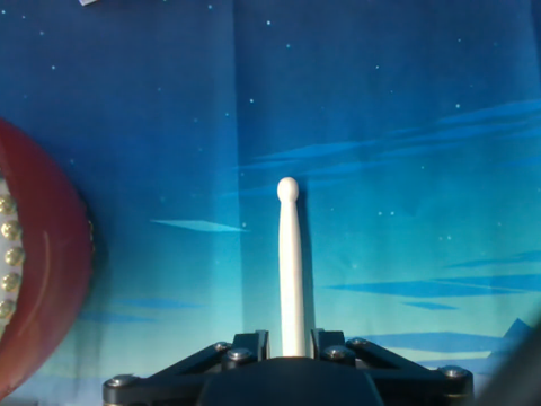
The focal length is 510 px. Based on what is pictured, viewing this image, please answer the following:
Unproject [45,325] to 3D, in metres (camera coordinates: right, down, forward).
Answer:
(-0.123, 0.067, 0.289)

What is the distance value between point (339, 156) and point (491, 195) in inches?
4.35

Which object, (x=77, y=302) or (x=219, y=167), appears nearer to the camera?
(x=77, y=302)

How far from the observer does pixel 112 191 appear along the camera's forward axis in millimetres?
361

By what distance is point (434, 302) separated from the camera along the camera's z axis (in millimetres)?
347

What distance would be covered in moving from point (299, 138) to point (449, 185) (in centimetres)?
11.1

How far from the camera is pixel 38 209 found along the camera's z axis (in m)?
0.28

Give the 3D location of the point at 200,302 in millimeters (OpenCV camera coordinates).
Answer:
(-48, 68, 351)

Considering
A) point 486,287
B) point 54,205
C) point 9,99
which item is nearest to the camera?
point 54,205

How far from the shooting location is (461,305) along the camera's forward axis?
1.134 ft

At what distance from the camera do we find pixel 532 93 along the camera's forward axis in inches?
14.07

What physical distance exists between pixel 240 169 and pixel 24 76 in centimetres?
16.7

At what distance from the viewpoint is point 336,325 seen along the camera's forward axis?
0.35 meters

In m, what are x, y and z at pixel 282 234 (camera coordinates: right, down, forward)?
(0.008, 0.021, 0.350)

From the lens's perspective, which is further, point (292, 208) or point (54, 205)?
point (292, 208)

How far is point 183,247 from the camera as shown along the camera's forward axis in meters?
0.35

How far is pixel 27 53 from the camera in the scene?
37.2 cm

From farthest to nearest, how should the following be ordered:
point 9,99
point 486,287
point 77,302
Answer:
point 9,99 > point 486,287 > point 77,302

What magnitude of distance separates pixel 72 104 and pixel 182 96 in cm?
7.7

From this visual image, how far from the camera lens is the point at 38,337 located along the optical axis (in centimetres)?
28.6

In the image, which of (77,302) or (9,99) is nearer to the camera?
(77,302)

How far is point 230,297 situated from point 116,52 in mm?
192

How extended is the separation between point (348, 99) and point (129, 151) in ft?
0.52
